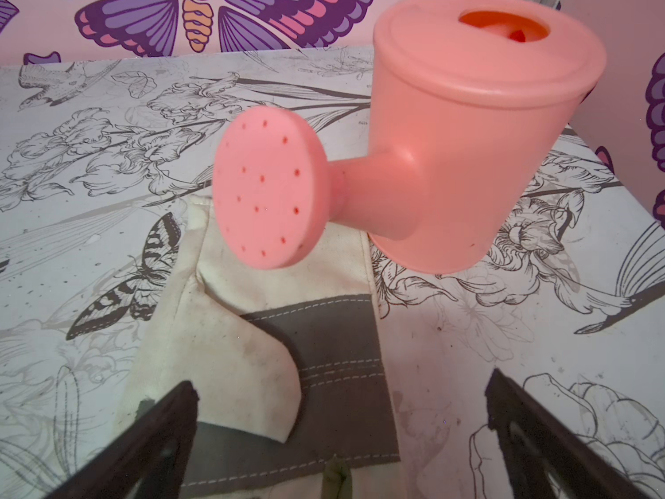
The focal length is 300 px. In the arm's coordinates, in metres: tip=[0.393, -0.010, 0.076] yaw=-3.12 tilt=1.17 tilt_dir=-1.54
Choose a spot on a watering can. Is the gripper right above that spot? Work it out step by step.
Watering can: at (488, 68)
Where the gripper would land: (342, 428)
Error right in the picture ≈ 0.056 m
Error up in the picture ≈ 0.091 m
Picture right, in the arm's axes = (cos(yaw), sin(yaw)) = (cos(-3.12), sin(-3.12)) = (-1.000, -0.022)
Picture up, in the arm's axes = (-sin(yaw), cos(yaw)) = (0.022, -1.000)
Move = error right · picture right + error up · picture up = 0.056 · (-1.000, -0.022) + 0.091 · (0.022, -1.000) = (-0.054, -0.092) m
Goal = tip + move = (0.393, -0.010) + (-0.054, -0.092) = (0.339, -0.102) m
Distance to move = √((-0.054)² + (-0.092)²) = 0.107 m
Lined up (within 0.02 m)? 0.107 ≥ 0.02, so no
